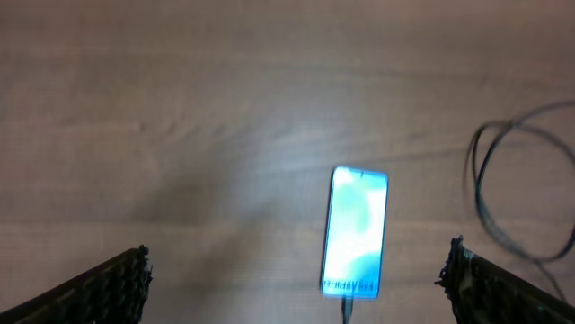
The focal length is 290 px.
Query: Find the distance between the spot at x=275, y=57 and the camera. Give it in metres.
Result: 0.389 metres
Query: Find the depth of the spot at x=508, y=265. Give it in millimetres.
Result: 408 millimetres
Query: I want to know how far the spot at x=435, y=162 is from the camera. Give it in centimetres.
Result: 40.7 centimetres
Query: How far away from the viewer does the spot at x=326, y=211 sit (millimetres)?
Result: 377 millimetres
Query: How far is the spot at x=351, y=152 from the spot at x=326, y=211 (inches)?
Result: 3.3 inches
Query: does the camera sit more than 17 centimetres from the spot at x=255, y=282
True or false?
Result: True
